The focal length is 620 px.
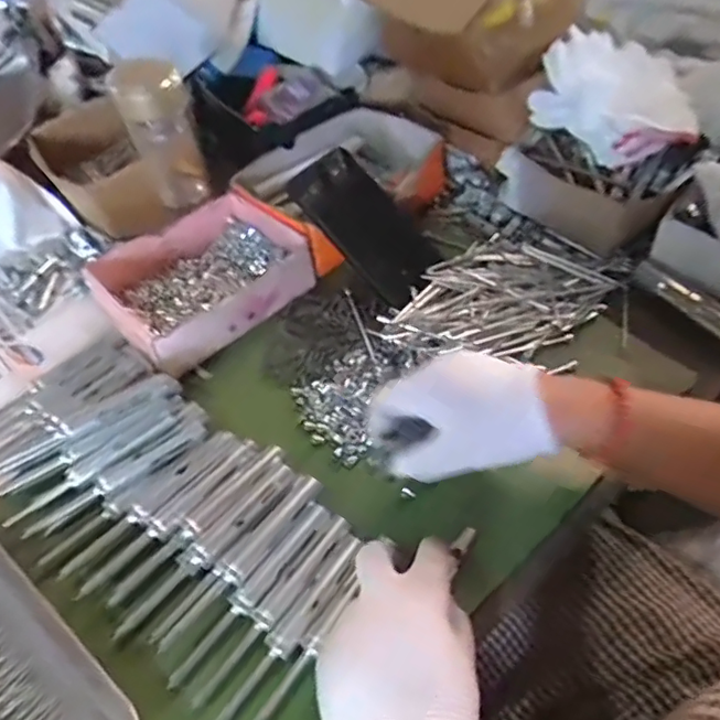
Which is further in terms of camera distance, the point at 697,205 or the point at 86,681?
the point at 697,205

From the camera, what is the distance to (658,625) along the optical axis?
50.4 cm

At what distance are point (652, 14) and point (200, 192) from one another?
1.302m

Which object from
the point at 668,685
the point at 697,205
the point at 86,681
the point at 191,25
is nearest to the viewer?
the point at 86,681

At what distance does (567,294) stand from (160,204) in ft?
1.361

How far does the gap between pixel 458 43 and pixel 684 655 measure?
0.559m

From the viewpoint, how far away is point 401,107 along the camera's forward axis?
0.737 metres

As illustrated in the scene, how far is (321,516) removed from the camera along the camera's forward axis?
433 mm

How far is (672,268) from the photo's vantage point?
0.553 metres

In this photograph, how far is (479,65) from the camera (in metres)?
0.587

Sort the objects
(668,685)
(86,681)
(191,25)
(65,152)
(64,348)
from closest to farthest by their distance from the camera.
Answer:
(86,681), (668,685), (64,348), (191,25), (65,152)

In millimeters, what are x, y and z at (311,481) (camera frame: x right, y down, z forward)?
(-35, 88, 442)

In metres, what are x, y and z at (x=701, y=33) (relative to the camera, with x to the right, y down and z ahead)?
(0.773, -0.739, 1.427)

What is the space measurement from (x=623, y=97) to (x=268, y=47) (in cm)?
39.8

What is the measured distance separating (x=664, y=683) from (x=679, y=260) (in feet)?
1.134

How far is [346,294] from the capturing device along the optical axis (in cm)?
58.5

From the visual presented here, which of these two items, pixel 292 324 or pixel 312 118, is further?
pixel 312 118

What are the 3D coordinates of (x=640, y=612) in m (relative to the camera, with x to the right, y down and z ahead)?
(0.230, 0.208, 0.510)

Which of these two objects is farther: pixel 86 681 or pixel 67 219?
pixel 67 219

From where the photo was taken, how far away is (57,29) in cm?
90.4

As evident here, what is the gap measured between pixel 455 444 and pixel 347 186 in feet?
0.958

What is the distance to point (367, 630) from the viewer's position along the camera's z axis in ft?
1.079

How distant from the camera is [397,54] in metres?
0.671
